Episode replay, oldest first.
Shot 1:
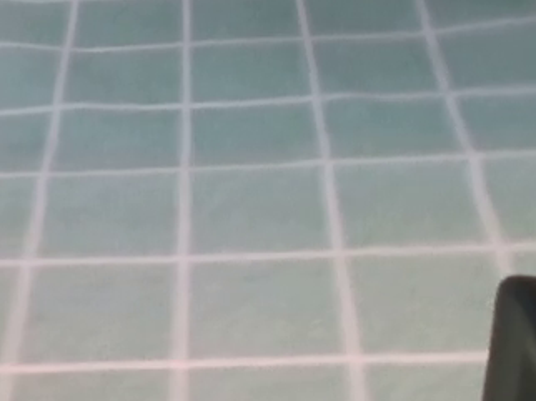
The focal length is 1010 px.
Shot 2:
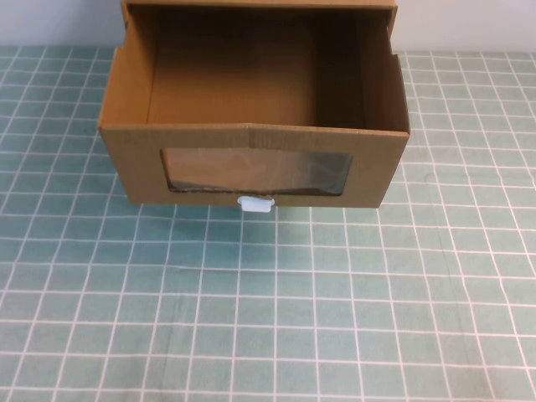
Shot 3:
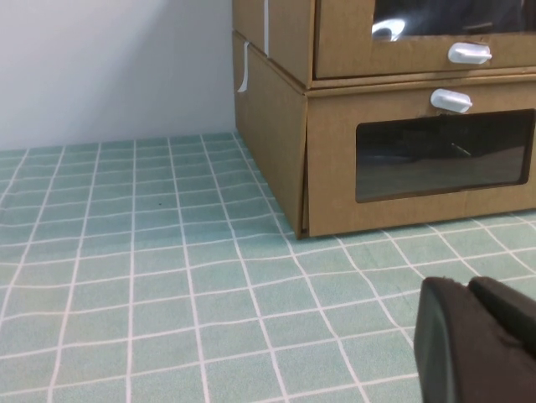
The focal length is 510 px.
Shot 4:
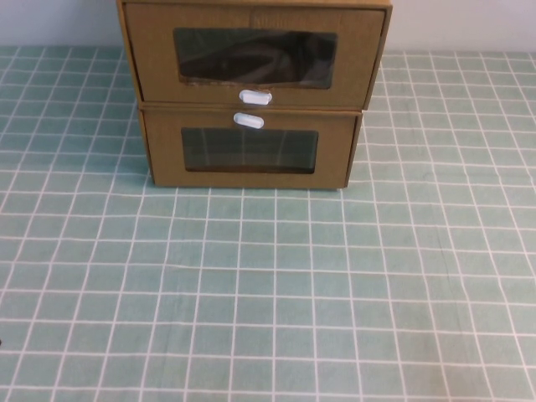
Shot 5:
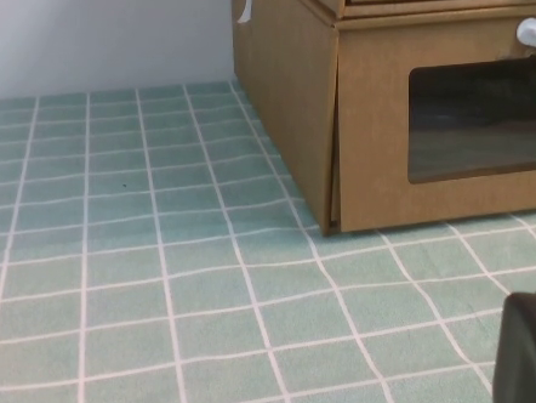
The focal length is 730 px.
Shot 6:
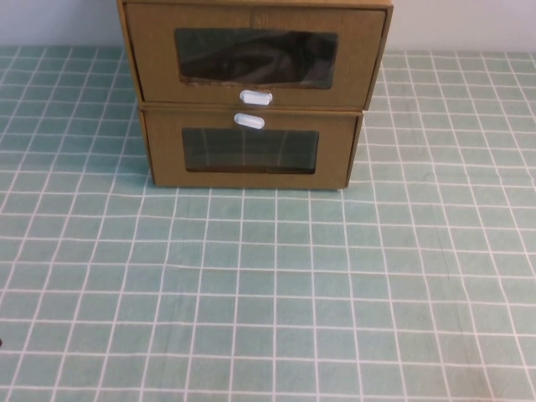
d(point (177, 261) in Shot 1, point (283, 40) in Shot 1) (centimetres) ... 12.3
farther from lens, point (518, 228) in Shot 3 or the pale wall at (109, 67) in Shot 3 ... pale wall at (109, 67) in Shot 3
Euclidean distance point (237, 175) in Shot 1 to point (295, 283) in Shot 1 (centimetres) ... 5.0
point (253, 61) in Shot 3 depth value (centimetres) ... 57.1
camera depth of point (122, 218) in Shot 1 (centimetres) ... 31.5
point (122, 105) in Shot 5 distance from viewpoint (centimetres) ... 68.5
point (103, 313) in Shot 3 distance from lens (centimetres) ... 38.1
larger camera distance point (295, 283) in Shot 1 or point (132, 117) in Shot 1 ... point (132, 117) in Shot 1
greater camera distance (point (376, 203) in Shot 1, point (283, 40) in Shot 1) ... point (283, 40) in Shot 1
